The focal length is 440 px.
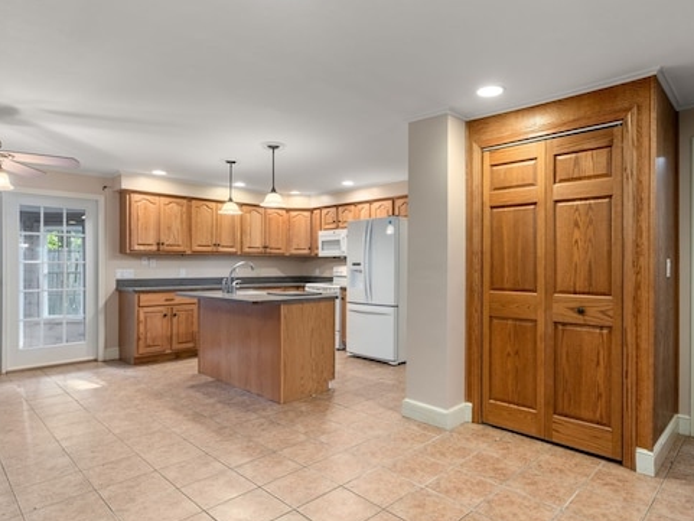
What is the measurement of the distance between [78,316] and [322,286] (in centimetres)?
326

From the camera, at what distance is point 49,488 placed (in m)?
2.44

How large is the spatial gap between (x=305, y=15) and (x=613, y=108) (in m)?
1.94

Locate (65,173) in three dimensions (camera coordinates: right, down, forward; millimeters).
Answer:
(-3386, -1043, 5517)

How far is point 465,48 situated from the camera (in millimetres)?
2340

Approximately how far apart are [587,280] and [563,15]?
156 centimetres

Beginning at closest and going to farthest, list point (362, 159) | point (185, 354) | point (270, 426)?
point (270, 426) → point (362, 159) → point (185, 354)

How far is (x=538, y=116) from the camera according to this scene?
118 inches

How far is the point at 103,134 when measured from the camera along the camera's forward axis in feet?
13.3

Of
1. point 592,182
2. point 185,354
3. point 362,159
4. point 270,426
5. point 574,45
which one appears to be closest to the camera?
point 574,45

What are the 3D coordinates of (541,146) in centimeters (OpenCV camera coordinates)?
(134, -78, 297)

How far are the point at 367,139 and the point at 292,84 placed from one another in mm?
1357

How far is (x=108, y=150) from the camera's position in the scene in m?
4.62

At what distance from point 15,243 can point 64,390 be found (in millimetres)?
1959

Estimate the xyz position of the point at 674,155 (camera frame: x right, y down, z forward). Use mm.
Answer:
(2328, -748, 3027)

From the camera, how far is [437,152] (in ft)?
10.8

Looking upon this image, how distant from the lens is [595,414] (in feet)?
8.85

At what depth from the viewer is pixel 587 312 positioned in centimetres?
274

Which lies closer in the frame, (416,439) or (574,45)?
(574,45)

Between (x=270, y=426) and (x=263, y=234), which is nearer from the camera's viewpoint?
(x=270, y=426)

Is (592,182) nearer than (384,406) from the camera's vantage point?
Yes

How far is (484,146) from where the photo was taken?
10.8 feet

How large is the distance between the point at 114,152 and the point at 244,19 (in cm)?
319
